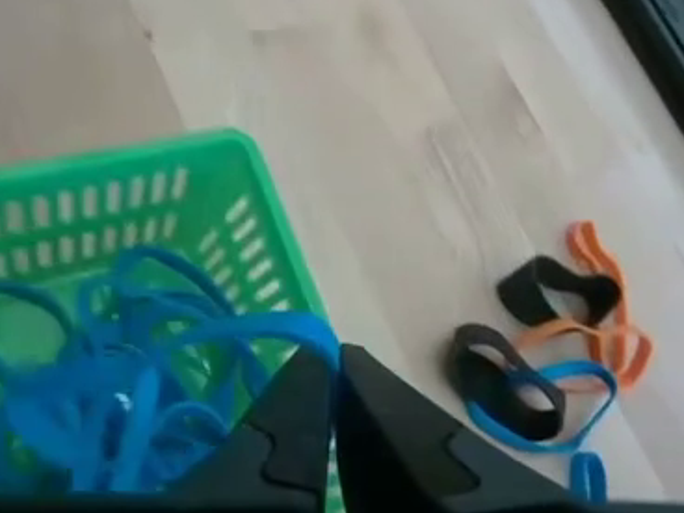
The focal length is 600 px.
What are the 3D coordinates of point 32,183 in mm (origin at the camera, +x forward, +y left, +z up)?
(150, 81, 19)

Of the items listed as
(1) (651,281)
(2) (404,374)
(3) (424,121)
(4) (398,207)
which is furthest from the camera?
(1) (651,281)

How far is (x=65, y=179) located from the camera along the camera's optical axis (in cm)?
15.5

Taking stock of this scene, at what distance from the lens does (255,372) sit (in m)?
0.193

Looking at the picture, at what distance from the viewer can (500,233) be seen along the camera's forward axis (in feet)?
0.964

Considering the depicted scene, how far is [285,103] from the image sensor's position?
0.868 ft

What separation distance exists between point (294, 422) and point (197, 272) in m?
0.136

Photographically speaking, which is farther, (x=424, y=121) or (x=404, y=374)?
(x=424, y=121)

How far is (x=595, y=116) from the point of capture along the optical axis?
0.358 m

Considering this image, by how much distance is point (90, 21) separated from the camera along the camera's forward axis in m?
0.236

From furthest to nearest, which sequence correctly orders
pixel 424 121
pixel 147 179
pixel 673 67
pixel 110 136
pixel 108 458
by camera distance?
pixel 673 67 → pixel 424 121 → pixel 110 136 → pixel 147 179 → pixel 108 458

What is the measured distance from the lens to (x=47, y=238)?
17.4 cm

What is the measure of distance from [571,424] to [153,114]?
0.718 feet

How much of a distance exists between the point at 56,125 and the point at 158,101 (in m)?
0.042

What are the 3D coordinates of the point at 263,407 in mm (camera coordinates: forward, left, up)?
(76, 10, -19)

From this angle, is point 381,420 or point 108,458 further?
point 108,458

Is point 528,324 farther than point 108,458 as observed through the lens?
Yes

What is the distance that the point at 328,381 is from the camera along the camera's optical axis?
0.087 meters

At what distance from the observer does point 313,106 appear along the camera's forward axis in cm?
27.1

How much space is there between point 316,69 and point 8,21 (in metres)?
0.131

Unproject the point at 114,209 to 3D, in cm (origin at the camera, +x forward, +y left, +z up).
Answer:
(17.8, 6.9, 1.4)

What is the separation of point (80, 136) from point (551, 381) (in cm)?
20.8
